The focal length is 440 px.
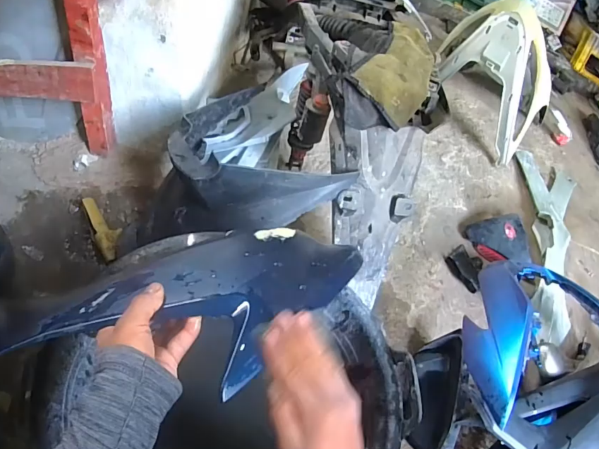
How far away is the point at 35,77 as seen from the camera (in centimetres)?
75.7

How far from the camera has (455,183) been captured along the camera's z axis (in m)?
1.242

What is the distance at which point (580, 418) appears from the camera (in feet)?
2.335

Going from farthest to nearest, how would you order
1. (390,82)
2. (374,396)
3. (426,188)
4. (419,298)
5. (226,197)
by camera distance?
(426,188)
(419,298)
(226,197)
(390,82)
(374,396)

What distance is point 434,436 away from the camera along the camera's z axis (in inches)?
29.71

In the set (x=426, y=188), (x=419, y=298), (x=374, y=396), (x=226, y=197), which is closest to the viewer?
(x=374, y=396)

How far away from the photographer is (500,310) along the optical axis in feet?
2.531

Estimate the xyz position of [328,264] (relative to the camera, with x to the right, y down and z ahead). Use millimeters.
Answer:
(31, 42, 458)

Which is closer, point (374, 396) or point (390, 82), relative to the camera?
point (374, 396)

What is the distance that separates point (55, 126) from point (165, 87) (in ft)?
1.031

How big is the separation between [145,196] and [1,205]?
35.6cm

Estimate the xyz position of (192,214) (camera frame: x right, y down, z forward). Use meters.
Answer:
(-0.190, -0.019, 0.766)

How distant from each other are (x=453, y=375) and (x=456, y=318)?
17.7 centimetres

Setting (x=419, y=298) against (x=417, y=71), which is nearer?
(x=417, y=71)

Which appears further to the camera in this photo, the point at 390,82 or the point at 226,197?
the point at 226,197

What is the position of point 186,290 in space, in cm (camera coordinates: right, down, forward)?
(-10.2, 6.0, 38.2)

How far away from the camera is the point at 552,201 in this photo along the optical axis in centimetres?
127.0

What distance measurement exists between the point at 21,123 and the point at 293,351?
960mm

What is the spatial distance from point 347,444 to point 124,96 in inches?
33.87

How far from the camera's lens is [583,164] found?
1577mm

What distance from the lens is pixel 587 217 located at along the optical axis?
136.2 cm

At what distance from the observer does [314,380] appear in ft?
1.108

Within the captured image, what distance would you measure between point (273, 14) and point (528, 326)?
3.682ft
